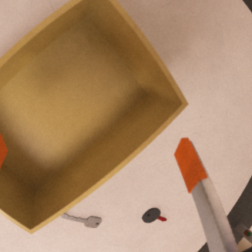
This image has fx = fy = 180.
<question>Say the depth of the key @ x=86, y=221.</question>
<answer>19.8 centimetres</answer>
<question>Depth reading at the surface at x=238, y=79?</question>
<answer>23.4 centimetres</answer>
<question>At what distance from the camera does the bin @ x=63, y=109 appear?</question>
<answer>15.2 centimetres</answer>
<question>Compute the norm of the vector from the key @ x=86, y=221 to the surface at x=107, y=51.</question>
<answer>19.7 centimetres</answer>
